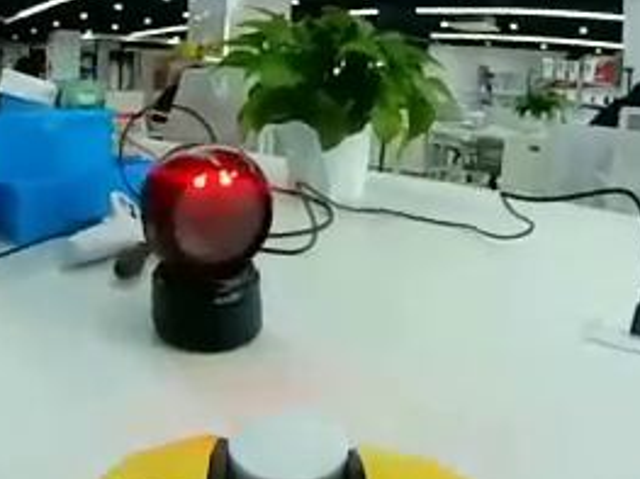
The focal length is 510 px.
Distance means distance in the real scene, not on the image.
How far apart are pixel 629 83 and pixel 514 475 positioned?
5.244 m

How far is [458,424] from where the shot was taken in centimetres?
27.9

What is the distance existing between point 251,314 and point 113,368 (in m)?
0.104

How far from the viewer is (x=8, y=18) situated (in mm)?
4818

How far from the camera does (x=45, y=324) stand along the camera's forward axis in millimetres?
357

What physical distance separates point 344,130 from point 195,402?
21.57 inches

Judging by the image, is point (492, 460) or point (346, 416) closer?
point (492, 460)

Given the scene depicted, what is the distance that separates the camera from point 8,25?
488.7cm

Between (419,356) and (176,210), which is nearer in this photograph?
(176,210)

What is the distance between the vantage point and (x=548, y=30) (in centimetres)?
469.3

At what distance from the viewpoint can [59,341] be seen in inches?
13.30

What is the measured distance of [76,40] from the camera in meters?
4.764

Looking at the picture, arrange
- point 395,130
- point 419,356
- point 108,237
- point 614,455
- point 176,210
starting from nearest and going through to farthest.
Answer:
1. point 614,455
2. point 176,210
3. point 419,356
4. point 108,237
5. point 395,130

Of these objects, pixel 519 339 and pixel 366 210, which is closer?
pixel 519 339

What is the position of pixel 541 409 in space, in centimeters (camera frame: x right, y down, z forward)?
(13.8, 10.8, 28.9)

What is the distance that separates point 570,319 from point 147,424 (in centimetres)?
35.2

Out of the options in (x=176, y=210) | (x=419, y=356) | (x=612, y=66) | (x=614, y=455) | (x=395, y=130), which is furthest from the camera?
(x=612, y=66)

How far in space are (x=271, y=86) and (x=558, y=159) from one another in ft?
2.245

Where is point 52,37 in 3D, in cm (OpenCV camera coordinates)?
(-300.4, -222.4, 488.3)

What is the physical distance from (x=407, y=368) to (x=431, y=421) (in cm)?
6.2

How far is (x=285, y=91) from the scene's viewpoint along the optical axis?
0.726 m

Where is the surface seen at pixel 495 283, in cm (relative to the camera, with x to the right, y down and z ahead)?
(17.7, 4.6, 50.0)

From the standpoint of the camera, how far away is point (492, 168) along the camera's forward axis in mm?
4091
